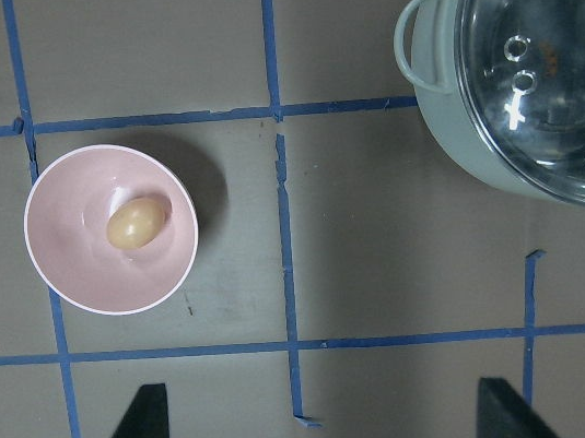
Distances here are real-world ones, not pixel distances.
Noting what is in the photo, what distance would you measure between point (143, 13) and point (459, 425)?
1.696 ft

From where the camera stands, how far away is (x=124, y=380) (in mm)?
530

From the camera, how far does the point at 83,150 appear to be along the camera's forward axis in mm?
413

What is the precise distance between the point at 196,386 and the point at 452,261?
0.29m

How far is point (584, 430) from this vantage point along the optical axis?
540 millimetres

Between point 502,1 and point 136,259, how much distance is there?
0.39 metres

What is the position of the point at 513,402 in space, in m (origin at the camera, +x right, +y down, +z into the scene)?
(0.056, 0.047, 0.131)

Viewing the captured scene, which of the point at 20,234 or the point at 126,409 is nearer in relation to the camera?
the point at 20,234

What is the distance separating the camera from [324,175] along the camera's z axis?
487 millimetres

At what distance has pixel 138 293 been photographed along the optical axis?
46.3cm

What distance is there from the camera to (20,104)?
1.552ft

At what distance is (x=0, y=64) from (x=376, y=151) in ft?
1.19

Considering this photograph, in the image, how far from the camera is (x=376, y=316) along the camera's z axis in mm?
515

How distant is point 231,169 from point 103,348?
0.759ft

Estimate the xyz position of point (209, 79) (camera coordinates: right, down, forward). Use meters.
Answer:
(-0.077, -0.130, 0.469)

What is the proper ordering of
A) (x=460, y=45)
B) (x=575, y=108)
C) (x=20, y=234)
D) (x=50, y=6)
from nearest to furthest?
(x=460, y=45) < (x=575, y=108) < (x=50, y=6) < (x=20, y=234)

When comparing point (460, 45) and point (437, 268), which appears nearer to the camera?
point (460, 45)

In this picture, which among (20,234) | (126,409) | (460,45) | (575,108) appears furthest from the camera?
(126,409)

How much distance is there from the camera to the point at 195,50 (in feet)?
1.52

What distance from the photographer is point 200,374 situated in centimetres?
52.8

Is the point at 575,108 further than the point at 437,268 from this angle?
No

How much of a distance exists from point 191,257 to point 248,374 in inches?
6.61

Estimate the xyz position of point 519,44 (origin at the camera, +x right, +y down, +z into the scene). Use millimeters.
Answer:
(187, -144, 420)
